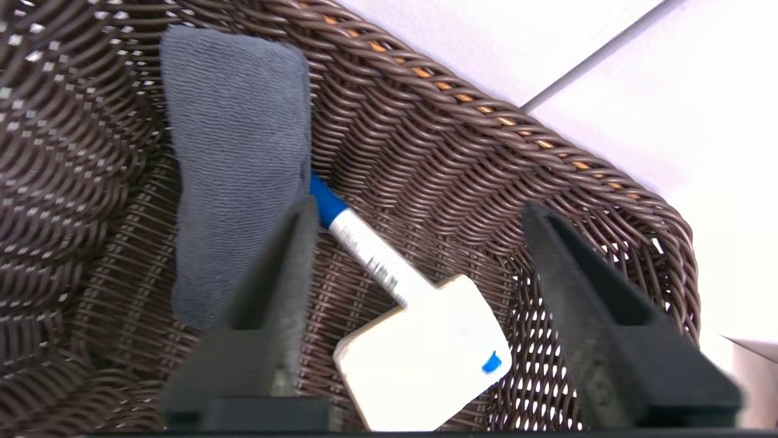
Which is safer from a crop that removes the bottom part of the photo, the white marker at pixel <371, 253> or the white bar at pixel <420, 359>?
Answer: The white marker.
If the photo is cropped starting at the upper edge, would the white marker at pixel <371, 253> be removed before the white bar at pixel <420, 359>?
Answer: Yes.
